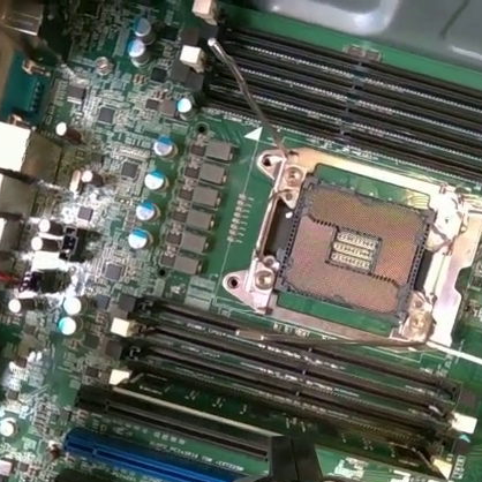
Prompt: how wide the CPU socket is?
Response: roughly 59 millimetres

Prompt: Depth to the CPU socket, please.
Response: roughly 202 millimetres

